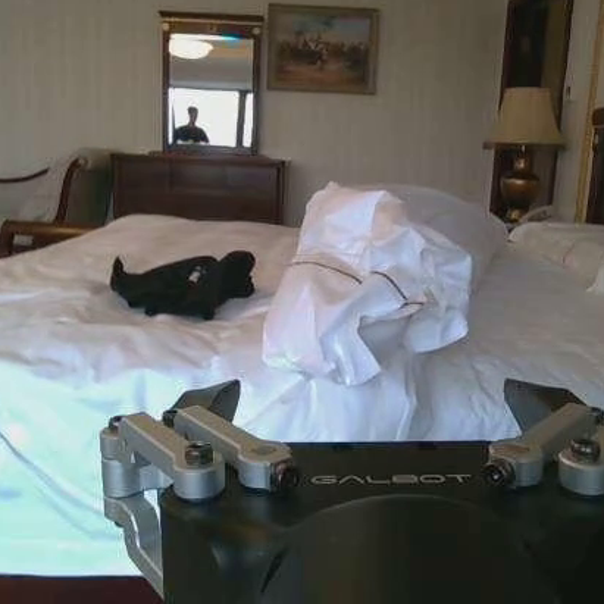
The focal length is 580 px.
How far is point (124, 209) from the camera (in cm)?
392.9
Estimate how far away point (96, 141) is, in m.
4.300
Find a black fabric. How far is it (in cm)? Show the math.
Location: (190, 287)
Edges: (118, 292), (252, 283)
Size in the image = √((252 − 118)² + (292 − 283)²) = 134 px
Physical size ≈ 26.4 cm
Depth = focal length × physical size ÷ size in the image = 580 × 26.4 ÷ 134 = 114.3 cm
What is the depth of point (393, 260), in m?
0.835
